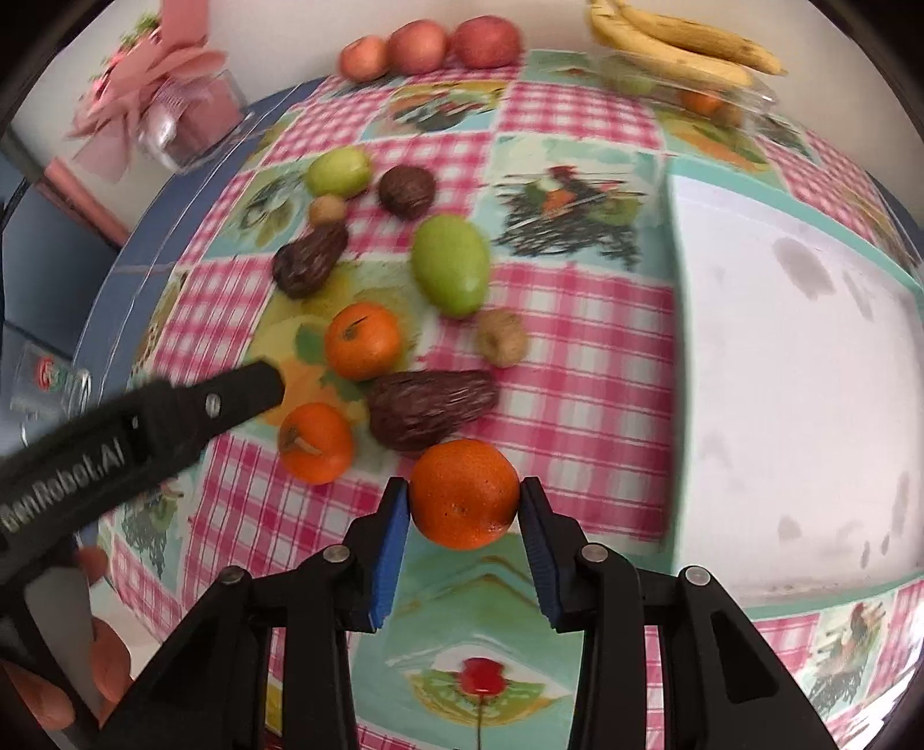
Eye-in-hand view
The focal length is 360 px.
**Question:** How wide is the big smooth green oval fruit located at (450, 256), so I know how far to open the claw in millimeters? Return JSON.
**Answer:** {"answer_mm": 36}

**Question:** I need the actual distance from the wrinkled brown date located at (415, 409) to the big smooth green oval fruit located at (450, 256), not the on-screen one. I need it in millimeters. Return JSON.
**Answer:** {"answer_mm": 69}

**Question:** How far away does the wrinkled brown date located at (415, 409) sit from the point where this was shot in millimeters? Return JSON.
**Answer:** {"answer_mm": 137}

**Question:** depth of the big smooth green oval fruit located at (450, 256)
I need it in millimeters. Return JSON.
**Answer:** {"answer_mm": 148}

